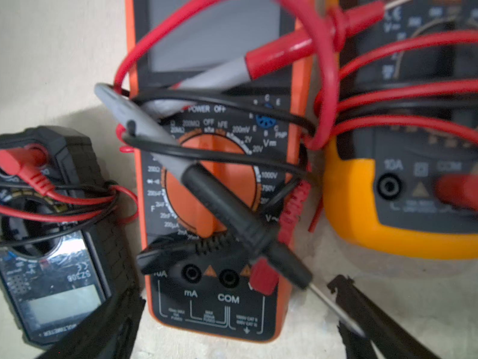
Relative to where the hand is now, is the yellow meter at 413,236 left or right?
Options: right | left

right

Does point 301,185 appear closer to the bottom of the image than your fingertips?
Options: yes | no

no

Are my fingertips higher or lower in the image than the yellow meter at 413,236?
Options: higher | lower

lower

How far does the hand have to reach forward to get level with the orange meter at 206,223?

0.8 cm

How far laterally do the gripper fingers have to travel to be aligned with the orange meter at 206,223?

left 1.4 cm

